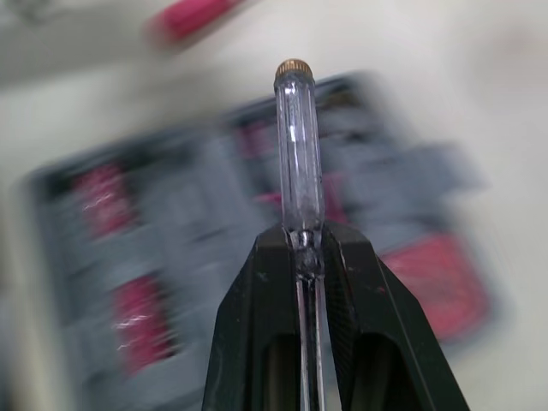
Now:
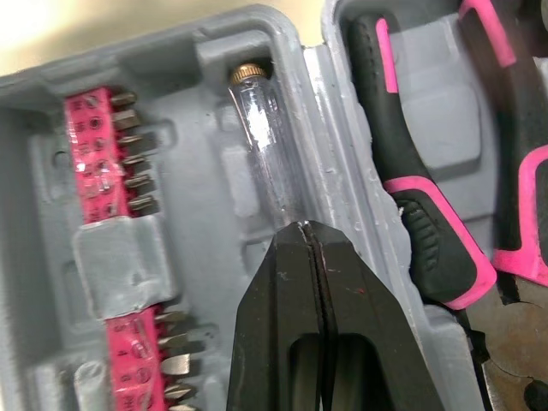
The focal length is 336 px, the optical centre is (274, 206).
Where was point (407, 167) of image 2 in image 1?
[257, 192]
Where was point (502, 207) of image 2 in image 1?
hidden
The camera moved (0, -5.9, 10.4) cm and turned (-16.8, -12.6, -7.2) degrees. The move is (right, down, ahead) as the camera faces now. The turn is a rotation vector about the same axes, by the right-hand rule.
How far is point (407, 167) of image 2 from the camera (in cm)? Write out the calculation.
Same point in image 1: (257, 192)
Lens distortion: small
Without the rotation = (257, 192) rotated by (16.8, 12.6, 7.2) degrees = (342, 91)
Disparity in y = 91 - 167 = -76 px
Pixels from centre = 91 - 206 = -115 px
Depth = (focal length × move down - pixels from centre × move ahead) / disparity = (336 × (-5.9) - (-115) × 10.4) / (-76) = (-1982.4 - (-1196)) / (-76) = -786.4 / (-76) = 10.3 cm
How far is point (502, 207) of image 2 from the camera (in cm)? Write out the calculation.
Same point in image 1: hidden, so can't triangulate
Depth by eye ≈ 10.6 cm
